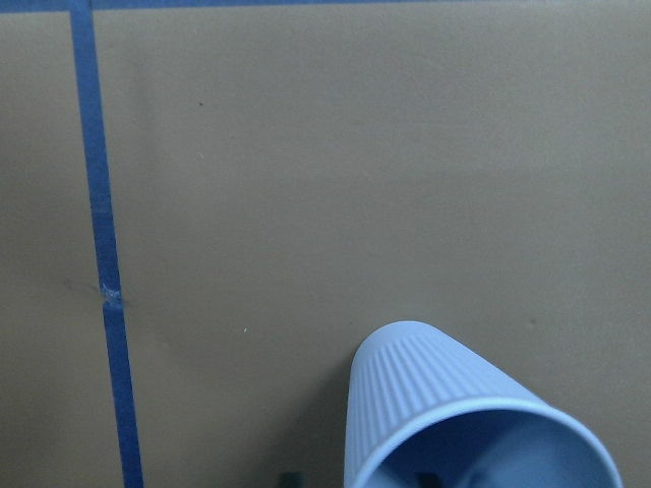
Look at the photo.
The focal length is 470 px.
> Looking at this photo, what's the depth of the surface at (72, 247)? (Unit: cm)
About 22.1 centimetres.
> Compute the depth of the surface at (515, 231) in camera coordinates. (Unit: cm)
About 23.2 centimetres.
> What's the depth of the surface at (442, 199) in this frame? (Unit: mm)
About 228 millimetres.
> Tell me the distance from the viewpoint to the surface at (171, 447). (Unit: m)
About 0.238 metres.
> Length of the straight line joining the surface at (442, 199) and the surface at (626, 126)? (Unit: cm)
About 9.6 centimetres.
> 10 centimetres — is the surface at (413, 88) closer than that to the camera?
No.
